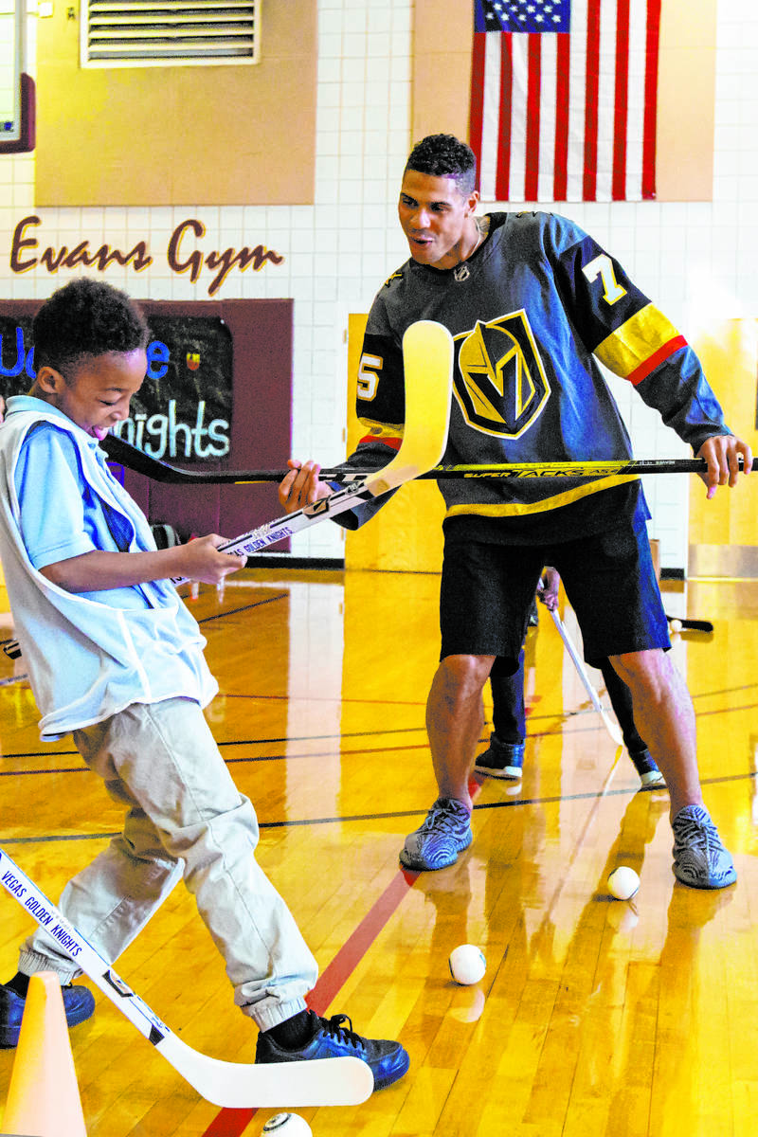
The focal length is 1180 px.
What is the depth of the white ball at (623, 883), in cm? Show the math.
Edge pixels: (623, 866), (623, 900)
Real size ≈ 7.1 cm
Size in the image = 900 - 866 = 34 px
Distance = focal length * real size / size in the image = 1180 * 7.1 / 34 = 246.4 cm
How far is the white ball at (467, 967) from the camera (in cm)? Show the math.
Edge pixels: (467, 944), (467, 986)
Real size ≈ 7.2 cm
Size in the image = 986 - 944 = 42 px
Distance = focal length * real size / size in the image = 1180 * 7.2 / 42 = 202.3 cm
